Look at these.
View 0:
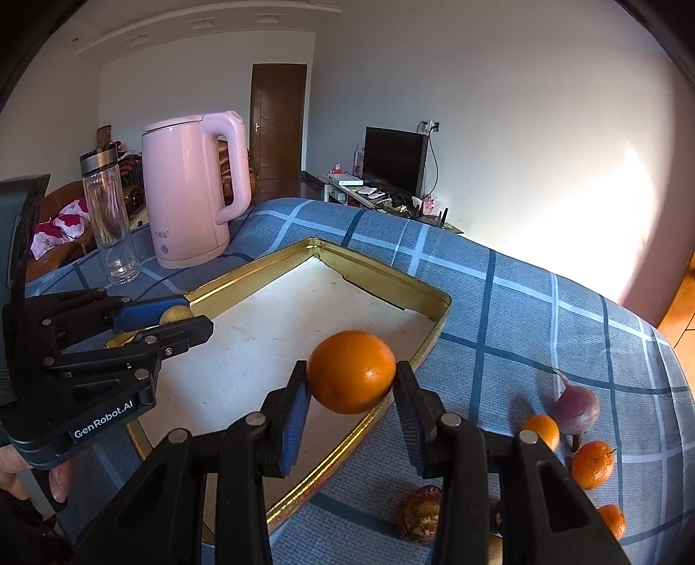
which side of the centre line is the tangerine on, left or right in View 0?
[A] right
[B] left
A
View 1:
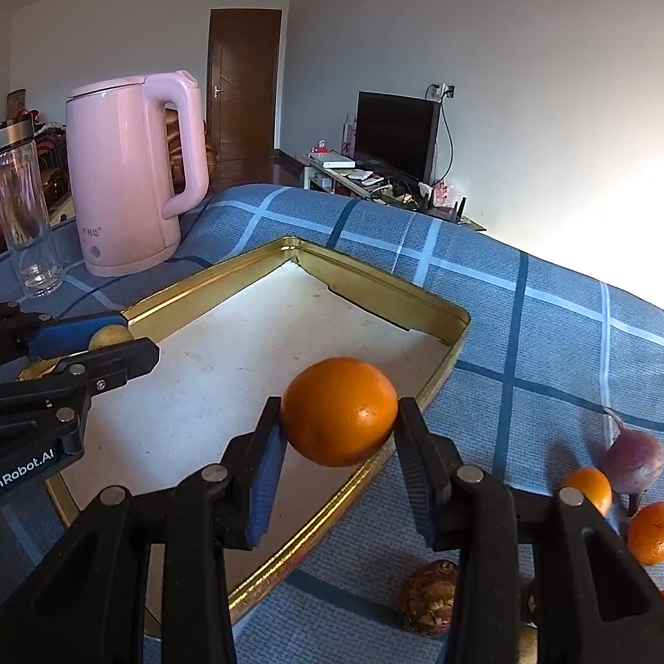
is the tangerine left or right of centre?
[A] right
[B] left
A
